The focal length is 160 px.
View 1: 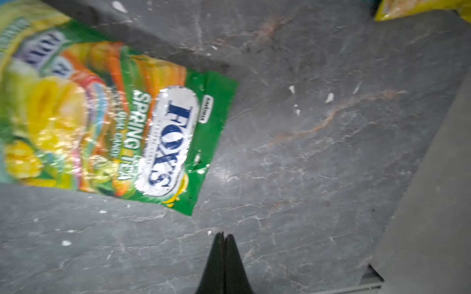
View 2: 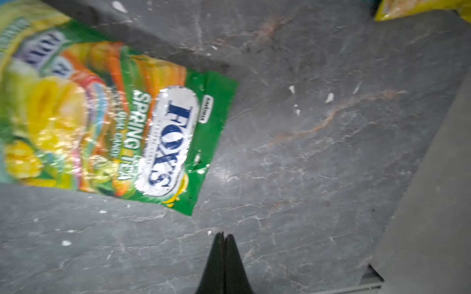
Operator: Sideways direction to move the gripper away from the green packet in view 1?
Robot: Right
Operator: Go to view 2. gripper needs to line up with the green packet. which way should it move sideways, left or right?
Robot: Left
